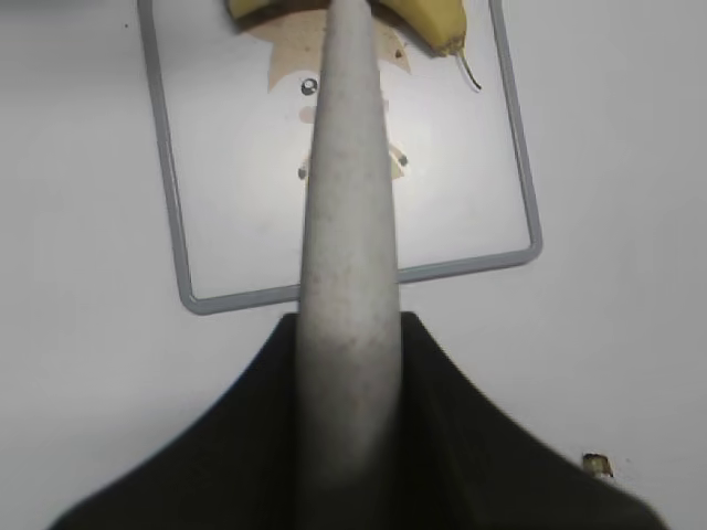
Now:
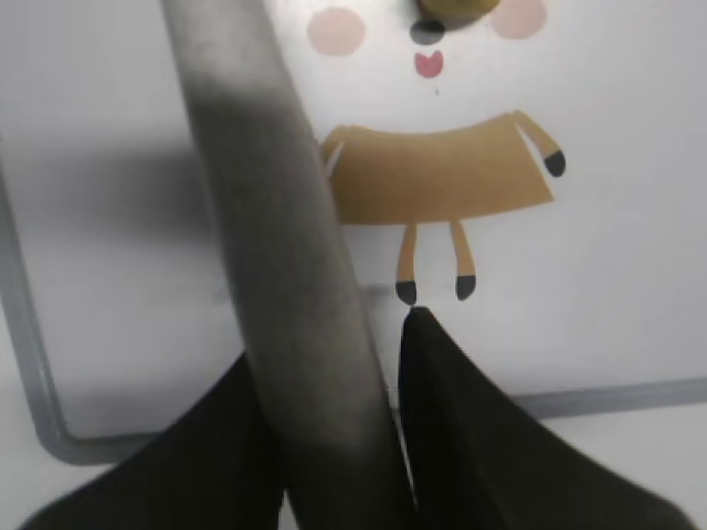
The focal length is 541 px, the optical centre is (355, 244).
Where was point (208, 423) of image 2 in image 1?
on the gripper
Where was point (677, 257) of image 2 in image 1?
[464, 200]
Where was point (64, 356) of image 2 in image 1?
[194, 257]
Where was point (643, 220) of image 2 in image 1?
[445, 184]
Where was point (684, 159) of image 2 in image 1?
[456, 158]
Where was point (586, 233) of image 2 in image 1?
[422, 190]
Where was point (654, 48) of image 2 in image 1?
[435, 116]
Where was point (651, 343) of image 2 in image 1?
[461, 241]
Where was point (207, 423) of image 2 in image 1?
on the gripper
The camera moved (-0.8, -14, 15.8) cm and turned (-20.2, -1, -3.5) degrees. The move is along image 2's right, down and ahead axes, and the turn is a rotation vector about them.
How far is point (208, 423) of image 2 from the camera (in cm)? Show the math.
Same point in image 1: it moves with the camera, so can't triangulate
Depth ≈ 7.7 cm
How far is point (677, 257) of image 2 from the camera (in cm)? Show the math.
Same point in image 1: (464, 200)
Lens distortion: small
With the camera's turn undone = (464, 200) rotated by (20.2, 1, 3.5) degrees = (494, 1)
Disparity in y = 1 − 257 = -256 px
Pixels from centre = 1 − 244 = -243 px
Depth = (focal length × move down − pixels from centre × move ahead) / disparity = (541 × (-14) − (-243) × 15.8) / (-256) = (-7574 − (-3839.4)) / (-256) = -3734.6 / (-256) = 14.6 cm
